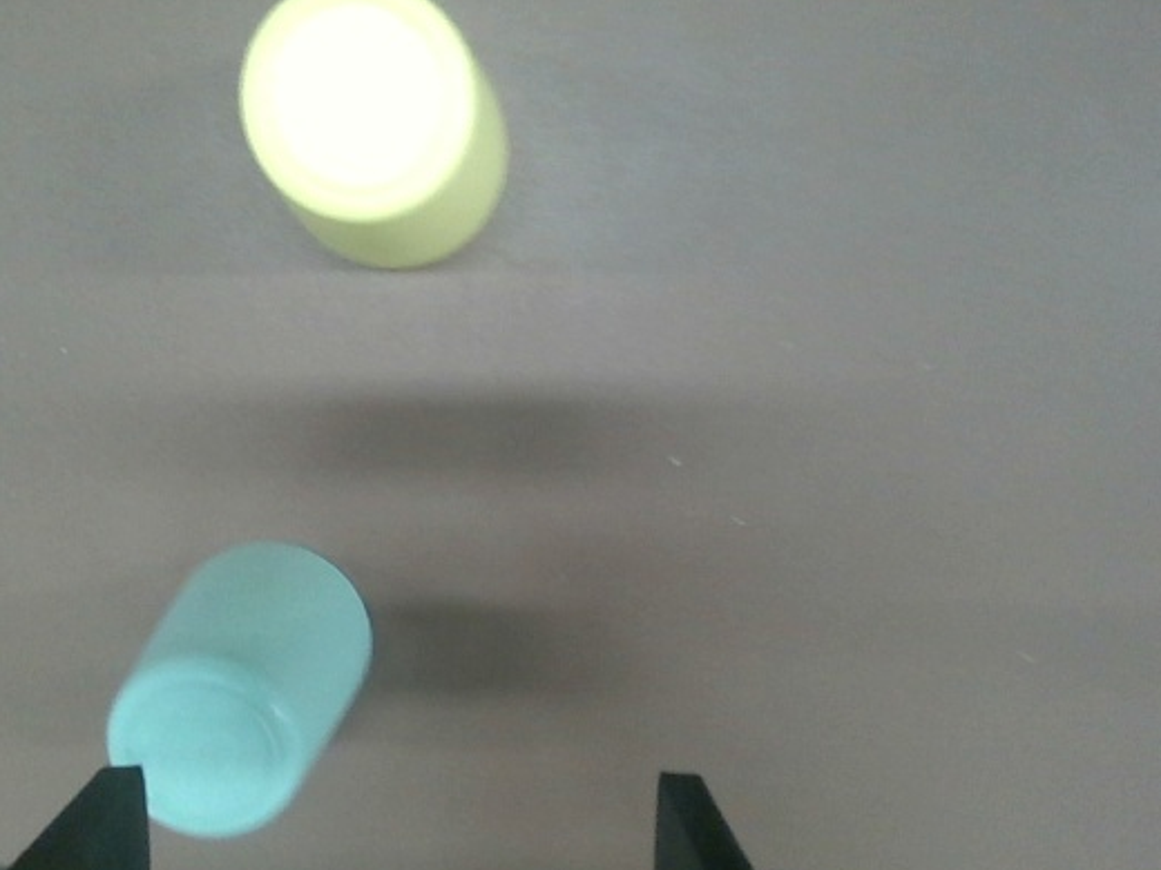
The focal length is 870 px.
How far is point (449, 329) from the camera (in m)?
0.298
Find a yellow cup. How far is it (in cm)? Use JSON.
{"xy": [369, 112], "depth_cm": 20.4}
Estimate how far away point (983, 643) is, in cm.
31.8
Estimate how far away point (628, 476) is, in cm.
30.7
